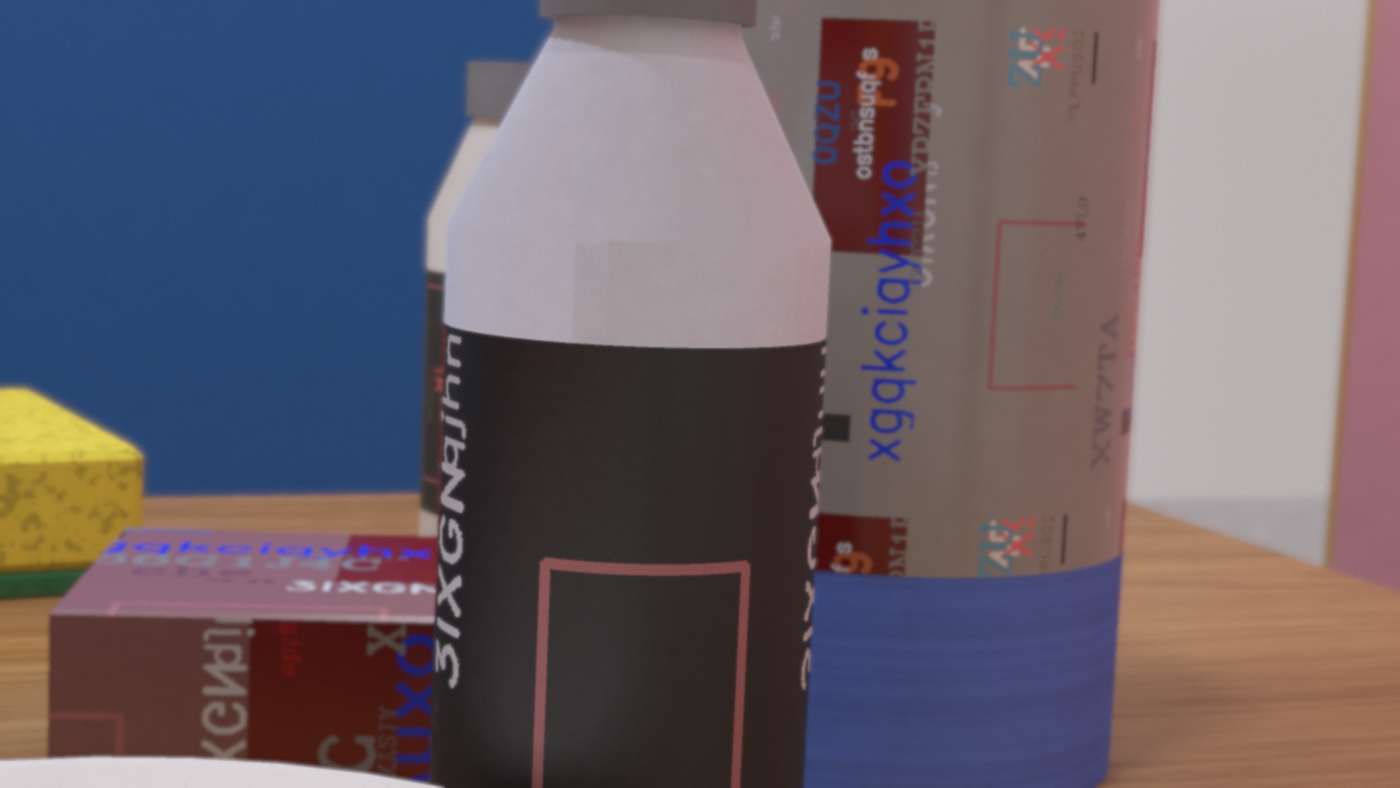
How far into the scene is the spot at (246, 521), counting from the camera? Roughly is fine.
60 centimeters
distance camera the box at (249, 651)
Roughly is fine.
36 centimeters
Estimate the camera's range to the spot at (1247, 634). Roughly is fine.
51 centimeters
